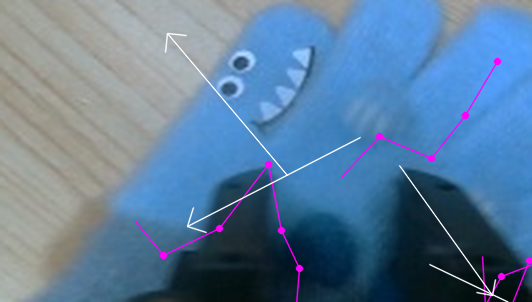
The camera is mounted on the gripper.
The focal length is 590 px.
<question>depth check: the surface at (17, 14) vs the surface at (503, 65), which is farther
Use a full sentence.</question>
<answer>Checking the surface at (17, 14) against the surface at (503, 65), the farther from the camera turns out to be the surface at (17, 14).</answer>
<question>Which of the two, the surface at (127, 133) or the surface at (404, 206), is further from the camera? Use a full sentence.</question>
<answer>As for the surface at (127, 133) and the surface at (404, 206), the farther away is the surface at (127, 133).</answer>
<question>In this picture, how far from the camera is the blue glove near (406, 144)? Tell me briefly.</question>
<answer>The depth of the blue glove near (406, 144) is 10.4cm.</answer>
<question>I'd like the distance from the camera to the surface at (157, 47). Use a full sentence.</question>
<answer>The image puts the surface at (157, 47) at a depth of 13.8cm.</answer>
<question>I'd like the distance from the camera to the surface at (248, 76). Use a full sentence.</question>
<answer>The distance from the camera to the surface at (248, 76) comes out to 11.6cm.</answer>
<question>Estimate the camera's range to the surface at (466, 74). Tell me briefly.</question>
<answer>From the lens, the surface at (466, 74) is about 11.3cm away.</answer>
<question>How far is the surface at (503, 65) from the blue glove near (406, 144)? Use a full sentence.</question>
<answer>Measured in 3D, the distance from the surface at (503, 65) to the blue glove near (406, 144) is 2.7cm.</answer>
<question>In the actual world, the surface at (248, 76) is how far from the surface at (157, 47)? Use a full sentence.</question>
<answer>Going straight from the surface at (248, 76) to the surface at (157, 47) covers 3.2cm.</answer>
